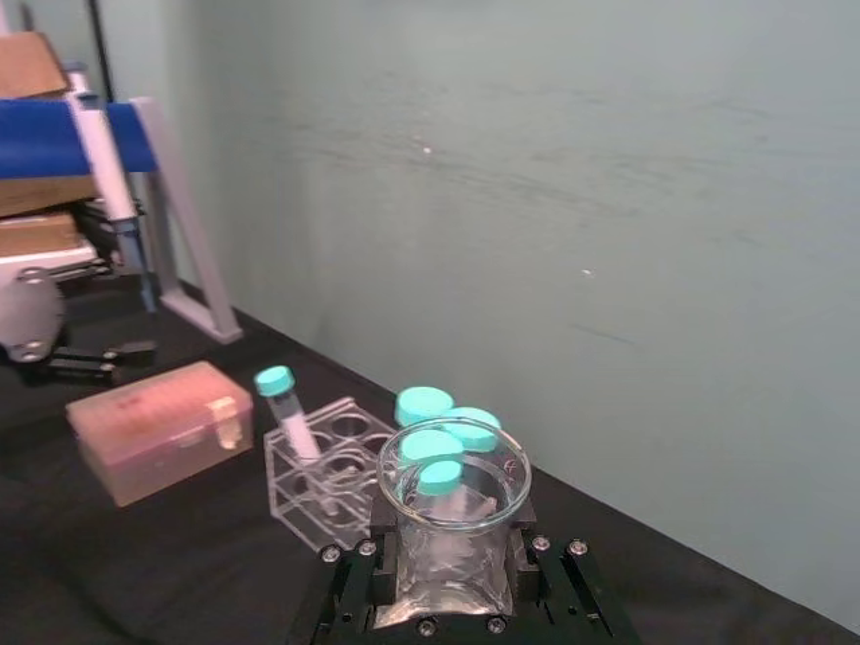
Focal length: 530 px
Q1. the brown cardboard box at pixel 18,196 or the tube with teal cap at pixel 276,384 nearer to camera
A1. tube with teal cap

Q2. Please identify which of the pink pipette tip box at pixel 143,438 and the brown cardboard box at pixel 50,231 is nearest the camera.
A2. pink pipette tip box

